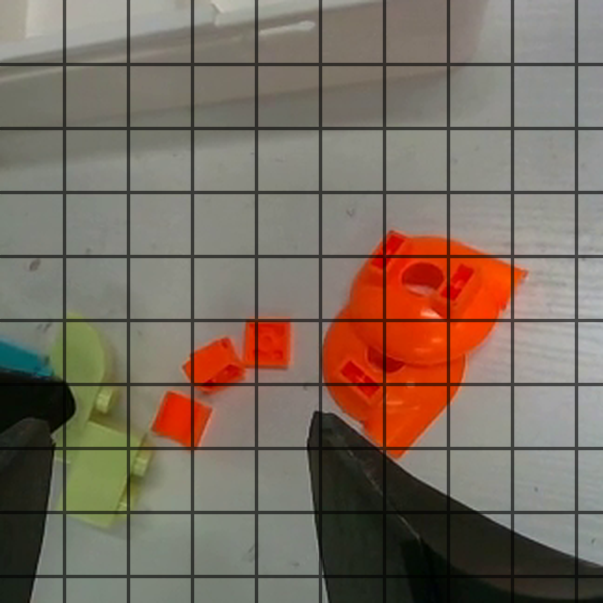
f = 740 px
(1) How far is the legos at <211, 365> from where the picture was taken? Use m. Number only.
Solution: 0.254
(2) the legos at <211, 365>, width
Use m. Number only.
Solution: 0.019
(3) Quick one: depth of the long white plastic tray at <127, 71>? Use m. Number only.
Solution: 0.256
